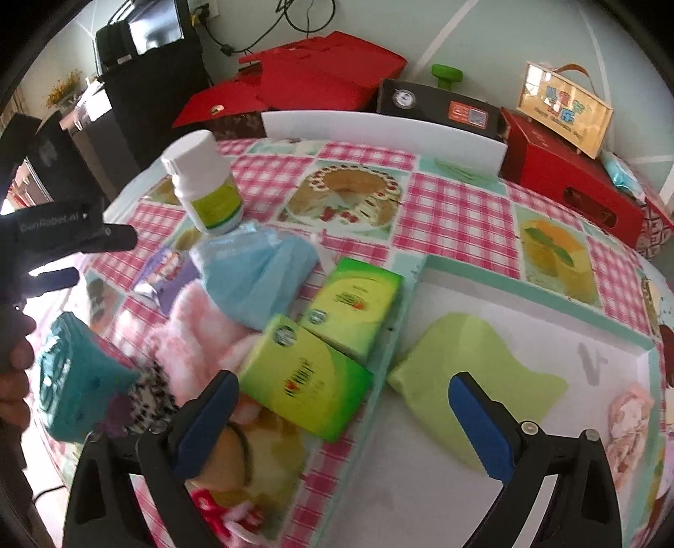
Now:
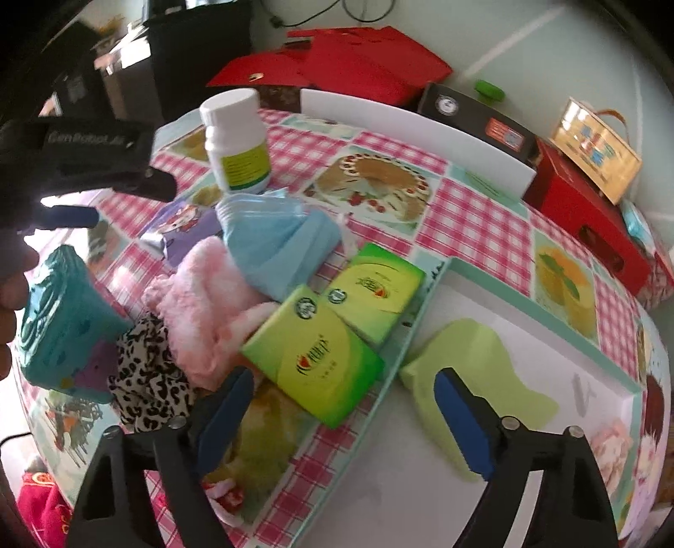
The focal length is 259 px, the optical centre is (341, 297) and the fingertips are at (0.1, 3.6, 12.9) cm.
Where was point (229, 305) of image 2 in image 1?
[217, 344]
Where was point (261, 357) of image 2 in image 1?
[253, 388]
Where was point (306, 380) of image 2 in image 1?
[297, 402]
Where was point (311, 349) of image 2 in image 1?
[296, 373]
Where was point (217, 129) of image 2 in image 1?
[181, 177]
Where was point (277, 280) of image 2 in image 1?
[259, 312]
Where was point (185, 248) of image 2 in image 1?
[173, 296]
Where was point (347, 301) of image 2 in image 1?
[328, 320]
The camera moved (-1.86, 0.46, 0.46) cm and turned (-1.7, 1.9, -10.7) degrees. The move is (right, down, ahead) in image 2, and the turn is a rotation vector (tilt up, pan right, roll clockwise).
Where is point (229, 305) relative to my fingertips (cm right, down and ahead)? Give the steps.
Match in image 1: (217, 344)
Lens distortion: too large to triangulate
Depth by eye ≈ 12.8 cm
Right of the camera ≈ -5.9 cm
Down from the camera ≈ 0.4 cm
From the fingertips = (right, down, depth) − fingertips = (-5.9, 0.4, 12.8) − (0.1, 3.6, 12.9) = (-6.0, -3.2, -0.1) cm
Would closing now pinch that exact spot? no
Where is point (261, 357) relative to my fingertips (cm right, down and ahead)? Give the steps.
Match in image 1: (253, 388)
Lens distortion: too large to triangulate
Depth by eye ≈ 11.2 cm
Right of the camera ≈ -3.6 cm
Down from the camera ≈ 2.7 cm
From the fingertips = (right, down, depth) − fingertips = (-3.6, 2.7, 11.2) − (0.1, 3.6, 12.9) = (-3.7, -0.9, -1.7) cm
Would closing now pinch that exact spot? maybe
